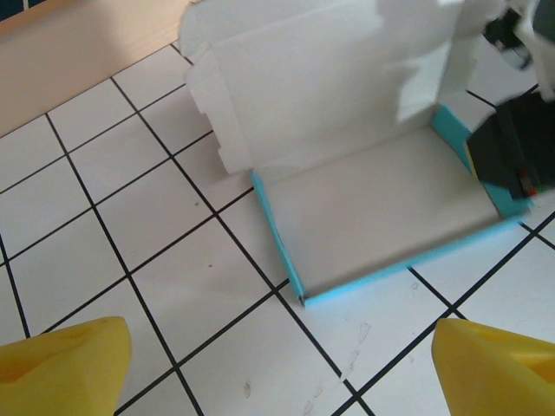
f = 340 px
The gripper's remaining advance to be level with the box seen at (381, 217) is 20.9 centimeters.
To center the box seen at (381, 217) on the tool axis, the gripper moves 9.4 centimeters right and 7.3 centimeters down.
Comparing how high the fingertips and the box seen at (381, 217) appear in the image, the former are lower.
